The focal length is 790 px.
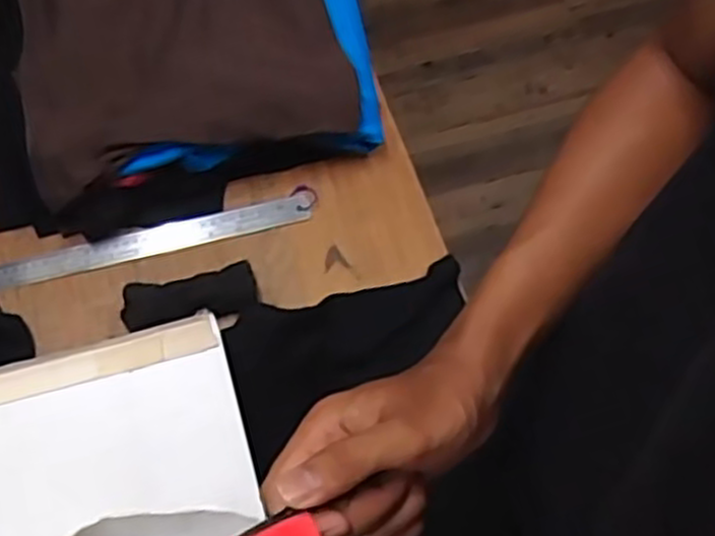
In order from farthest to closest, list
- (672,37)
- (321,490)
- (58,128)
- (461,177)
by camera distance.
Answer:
(461,177) → (58,128) → (672,37) → (321,490)

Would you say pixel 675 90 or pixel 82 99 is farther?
pixel 82 99

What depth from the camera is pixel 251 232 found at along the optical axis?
2.569 feet

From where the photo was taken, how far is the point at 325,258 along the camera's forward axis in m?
0.781

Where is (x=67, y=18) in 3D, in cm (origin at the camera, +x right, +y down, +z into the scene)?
(-30.8, -26.5, 81.1)

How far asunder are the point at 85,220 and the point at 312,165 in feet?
0.774

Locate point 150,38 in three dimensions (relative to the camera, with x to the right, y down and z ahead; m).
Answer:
(-0.216, -0.241, 0.804)

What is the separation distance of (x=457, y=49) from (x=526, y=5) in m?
0.228

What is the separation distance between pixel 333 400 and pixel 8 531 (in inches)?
10.71

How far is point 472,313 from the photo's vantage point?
0.428m

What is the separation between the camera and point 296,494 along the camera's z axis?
1.169 feet

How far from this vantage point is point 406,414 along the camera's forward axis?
0.379 meters

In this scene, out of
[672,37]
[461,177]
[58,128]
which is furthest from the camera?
[461,177]

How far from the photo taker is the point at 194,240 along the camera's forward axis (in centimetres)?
77.6

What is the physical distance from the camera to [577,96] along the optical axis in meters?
1.810

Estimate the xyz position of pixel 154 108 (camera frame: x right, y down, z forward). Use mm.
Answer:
(-196, -155, 744)

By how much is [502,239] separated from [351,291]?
983 mm

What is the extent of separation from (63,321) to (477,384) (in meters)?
0.490

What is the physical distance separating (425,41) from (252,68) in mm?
1137

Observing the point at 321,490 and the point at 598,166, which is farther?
the point at 598,166

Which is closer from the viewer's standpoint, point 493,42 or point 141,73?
point 141,73

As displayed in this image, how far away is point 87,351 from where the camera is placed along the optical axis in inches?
22.52

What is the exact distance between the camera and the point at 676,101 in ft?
1.477
